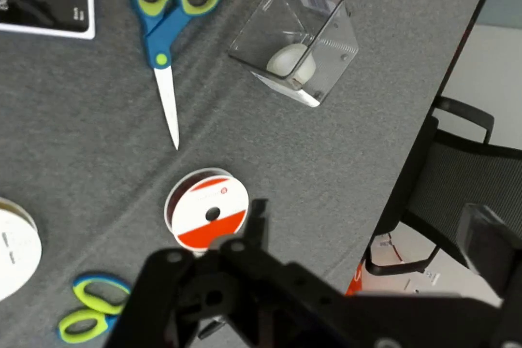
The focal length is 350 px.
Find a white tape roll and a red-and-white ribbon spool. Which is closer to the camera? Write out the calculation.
White tape roll: at (18, 248), depth ≈ 31.8 cm
Red-and-white ribbon spool: at (207, 202), depth ≈ 41.7 cm
Comparison: 31.8 < 41.7
Closer to the camera: white tape roll
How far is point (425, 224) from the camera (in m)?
1.333
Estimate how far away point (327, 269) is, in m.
0.693
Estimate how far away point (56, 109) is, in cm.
30.7
